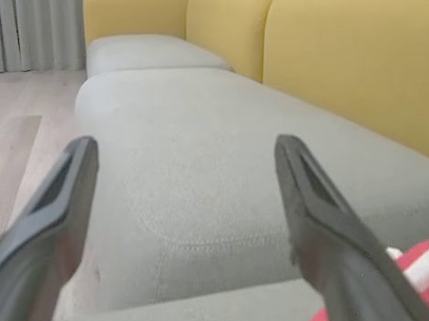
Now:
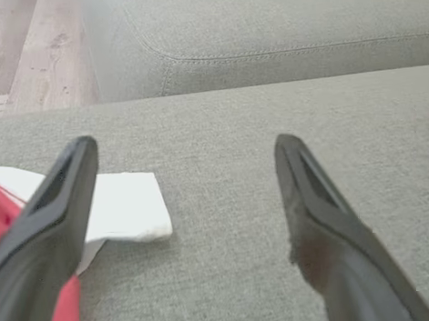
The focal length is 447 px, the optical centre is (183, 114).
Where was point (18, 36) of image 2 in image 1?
[15, 175]
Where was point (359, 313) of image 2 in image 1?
on the gripper
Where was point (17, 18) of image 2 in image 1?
[16, 155]
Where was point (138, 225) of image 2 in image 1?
out of view
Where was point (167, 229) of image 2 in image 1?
out of view
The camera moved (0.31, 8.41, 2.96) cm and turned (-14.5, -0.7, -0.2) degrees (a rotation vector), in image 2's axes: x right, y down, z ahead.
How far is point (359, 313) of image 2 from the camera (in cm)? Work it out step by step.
Match in image 1: it moves with the camera, so can't triangulate
Estimated depth: about 6.7 cm
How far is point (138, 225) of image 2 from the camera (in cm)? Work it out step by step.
Match in image 1: out of view, so can't triangulate
Estimated depth: about 19.1 cm
